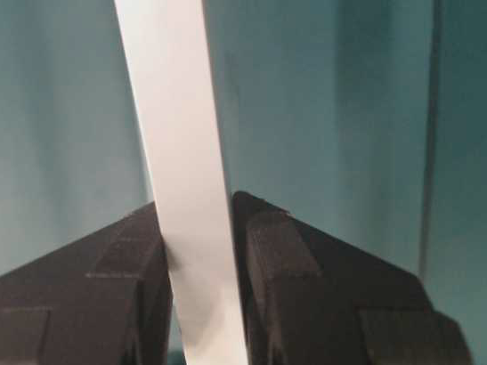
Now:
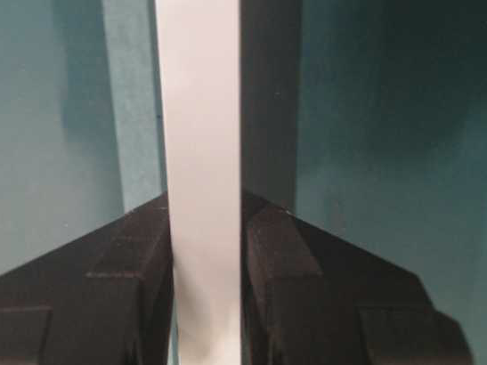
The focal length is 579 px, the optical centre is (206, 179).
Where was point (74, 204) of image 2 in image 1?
[102, 58]
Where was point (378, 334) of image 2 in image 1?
on the gripper
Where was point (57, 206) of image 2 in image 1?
[94, 60]
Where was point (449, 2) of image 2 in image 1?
out of view
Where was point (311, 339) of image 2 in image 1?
on the gripper
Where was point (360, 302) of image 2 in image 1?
on the gripper
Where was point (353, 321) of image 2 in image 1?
on the gripper
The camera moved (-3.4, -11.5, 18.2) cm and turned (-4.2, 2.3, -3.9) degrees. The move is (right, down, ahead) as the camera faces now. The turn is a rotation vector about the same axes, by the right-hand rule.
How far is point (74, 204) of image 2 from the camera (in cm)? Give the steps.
Same point in image 1: (102, 58)
Lens distortion: small
Corrected for the turn = (102, 58) rotated by (4.2, -2.3, 3.9) degrees = (86, 4)
Parallax in y = 4 - 204 = -200 px
Pixels from centre = 4 - 179 = -175 px
Depth = (focal length · move down - pixels from centre · move ahead) / parallax = (579 · (-11.5) - (-175) · 18.2) / (-200) = (-6658.5 - (-3185)) / (-200) = -3473.5 / (-200) = 17.4 cm
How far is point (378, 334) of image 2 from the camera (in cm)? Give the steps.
Same point in image 1: it moves with the camera, so can't triangulate
Estimated depth ≈ 7.4 cm
